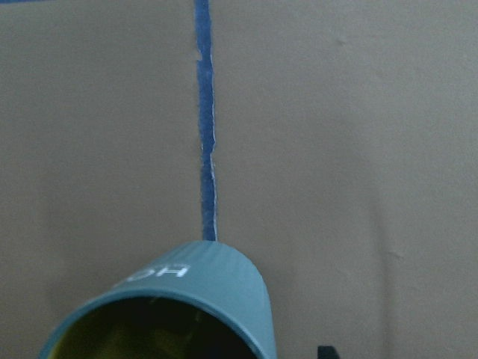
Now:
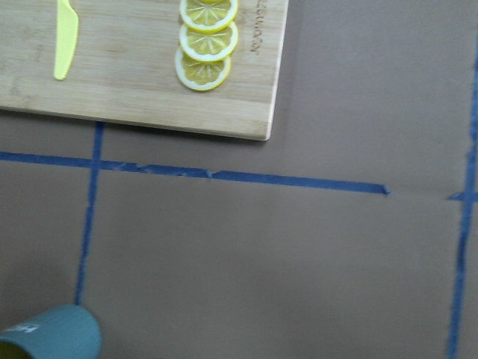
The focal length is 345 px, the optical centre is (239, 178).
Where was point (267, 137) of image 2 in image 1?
out of view
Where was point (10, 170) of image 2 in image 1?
[41, 19]
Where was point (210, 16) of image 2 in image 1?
out of view
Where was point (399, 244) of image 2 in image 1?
out of view
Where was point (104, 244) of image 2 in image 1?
[242, 126]
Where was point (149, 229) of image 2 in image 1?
[322, 85]
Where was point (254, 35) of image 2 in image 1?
out of view
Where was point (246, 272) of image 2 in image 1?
out of view
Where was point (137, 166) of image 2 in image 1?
out of view
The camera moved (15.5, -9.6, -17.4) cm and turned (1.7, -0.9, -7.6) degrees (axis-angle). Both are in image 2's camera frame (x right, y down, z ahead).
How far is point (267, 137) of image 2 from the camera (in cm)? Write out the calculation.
Same point in image 1: out of view, so can't triangulate
Depth ≈ 35.6 cm
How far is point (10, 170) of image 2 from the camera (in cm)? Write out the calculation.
Same point in image 1: (41, 19)
Lens distortion: small
Without the rotation = (41, 19) rotated by (-1.7, 0.9, 7.6) degrees = (72, 9)
Disparity in y = 9 - 170 = -161 px
Pixels from centre = 9 - 178 = -169 px
Depth = (focal length × move down - pixels from centre × move ahead) / disparity = (345 × (-9.6) - (-169) × (-17.4)) / (-161) = (-3312 - 2940.6) / (-161) = -6252.6 / (-161) = 38.8 cm
